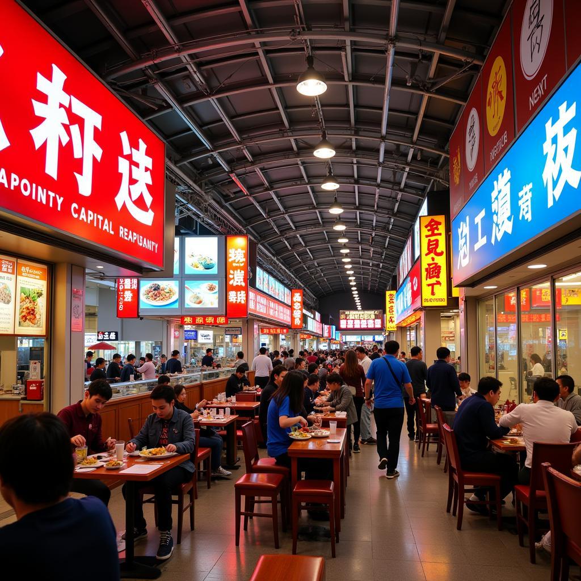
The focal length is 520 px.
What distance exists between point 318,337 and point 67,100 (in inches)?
1885

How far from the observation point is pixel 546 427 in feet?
16.5

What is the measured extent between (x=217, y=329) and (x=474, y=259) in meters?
20.3

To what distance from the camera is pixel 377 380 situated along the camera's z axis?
788 cm

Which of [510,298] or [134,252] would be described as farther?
[510,298]

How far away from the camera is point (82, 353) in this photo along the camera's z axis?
7297 millimetres

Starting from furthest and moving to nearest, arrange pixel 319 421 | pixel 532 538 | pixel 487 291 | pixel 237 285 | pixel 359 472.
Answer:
pixel 237 285 > pixel 487 291 > pixel 359 472 > pixel 319 421 > pixel 532 538

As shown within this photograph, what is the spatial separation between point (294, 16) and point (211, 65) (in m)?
1.76

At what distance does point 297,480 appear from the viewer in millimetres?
5395

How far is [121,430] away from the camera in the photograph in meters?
8.30

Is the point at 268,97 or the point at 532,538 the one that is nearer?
the point at 532,538

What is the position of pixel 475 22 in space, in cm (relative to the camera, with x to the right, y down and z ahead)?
(287, -416, 816)

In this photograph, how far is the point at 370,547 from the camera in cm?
512

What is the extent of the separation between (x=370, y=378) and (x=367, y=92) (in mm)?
6345

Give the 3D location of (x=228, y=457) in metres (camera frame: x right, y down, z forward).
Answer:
(-1.01, 2.69, 8.48)

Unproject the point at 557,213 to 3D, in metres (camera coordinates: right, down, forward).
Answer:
(2.34, -0.68, 4.59)

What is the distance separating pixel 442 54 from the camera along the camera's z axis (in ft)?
30.1

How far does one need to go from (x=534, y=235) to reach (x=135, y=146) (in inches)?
201

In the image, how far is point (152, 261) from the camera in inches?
297

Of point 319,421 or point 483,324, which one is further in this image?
point 483,324

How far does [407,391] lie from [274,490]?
374 centimetres

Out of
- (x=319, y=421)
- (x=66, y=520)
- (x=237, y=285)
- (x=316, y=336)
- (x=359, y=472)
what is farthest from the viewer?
(x=316, y=336)

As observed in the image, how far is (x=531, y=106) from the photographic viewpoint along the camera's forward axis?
17.9 ft
